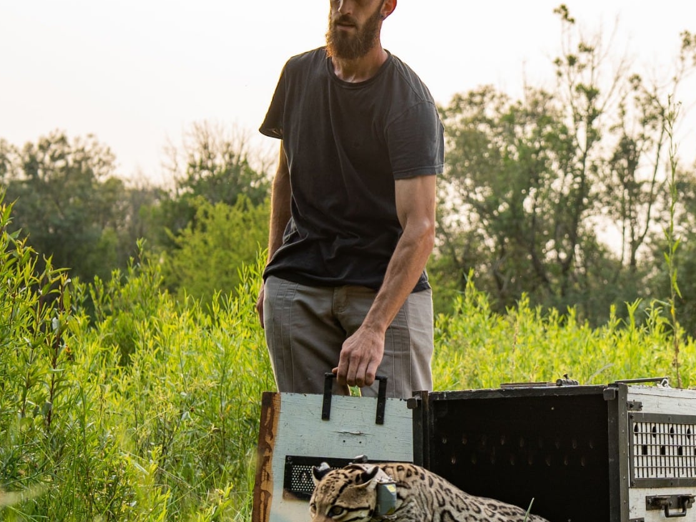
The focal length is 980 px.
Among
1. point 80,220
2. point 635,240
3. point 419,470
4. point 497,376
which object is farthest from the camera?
point 80,220

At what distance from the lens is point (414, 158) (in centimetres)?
371

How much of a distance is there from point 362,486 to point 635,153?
2773 cm

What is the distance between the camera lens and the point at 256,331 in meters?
5.92

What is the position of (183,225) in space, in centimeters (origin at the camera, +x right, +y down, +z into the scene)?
(-562, -120, 3347)

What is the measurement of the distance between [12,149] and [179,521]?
37723 mm

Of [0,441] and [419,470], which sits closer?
[419,470]

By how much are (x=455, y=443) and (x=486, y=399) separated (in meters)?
0.23

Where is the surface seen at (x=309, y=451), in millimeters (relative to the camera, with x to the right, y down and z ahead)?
(-127, 625, 3184)

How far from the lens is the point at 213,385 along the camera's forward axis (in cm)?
550

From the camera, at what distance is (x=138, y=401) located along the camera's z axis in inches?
220

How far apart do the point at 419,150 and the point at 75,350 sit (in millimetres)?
2291

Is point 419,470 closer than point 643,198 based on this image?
Yes

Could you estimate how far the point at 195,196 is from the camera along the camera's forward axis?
33.4 m

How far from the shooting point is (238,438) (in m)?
5.45

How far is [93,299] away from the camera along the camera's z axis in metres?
6.68

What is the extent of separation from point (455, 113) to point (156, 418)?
30.6 meters

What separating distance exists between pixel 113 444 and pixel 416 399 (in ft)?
4.49

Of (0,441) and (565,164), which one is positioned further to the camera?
(565,164)

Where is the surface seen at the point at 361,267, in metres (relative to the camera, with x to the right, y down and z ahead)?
(0.05, 0.03, 3.86)

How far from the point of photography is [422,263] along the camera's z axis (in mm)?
3580

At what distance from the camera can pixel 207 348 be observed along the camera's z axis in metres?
5.79

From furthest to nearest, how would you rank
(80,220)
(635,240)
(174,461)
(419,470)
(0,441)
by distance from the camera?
(80,220) > (635,240) > (174,461) > (0,441) > (419,470)
